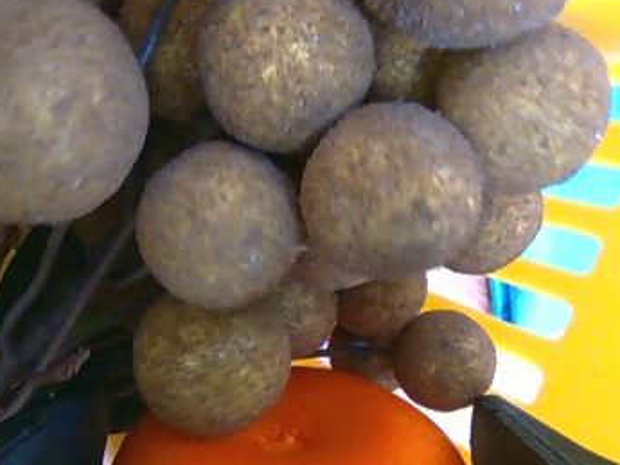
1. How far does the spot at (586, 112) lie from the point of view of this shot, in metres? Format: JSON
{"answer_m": 0.084}
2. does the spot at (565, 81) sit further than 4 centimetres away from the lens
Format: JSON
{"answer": true}
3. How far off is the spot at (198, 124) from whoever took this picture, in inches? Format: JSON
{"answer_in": 3.8}
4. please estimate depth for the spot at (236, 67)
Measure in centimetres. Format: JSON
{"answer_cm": 8.0}
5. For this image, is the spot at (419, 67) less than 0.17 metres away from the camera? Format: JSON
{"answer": true}
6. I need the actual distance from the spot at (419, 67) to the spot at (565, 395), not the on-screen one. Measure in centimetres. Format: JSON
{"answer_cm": 8.3}
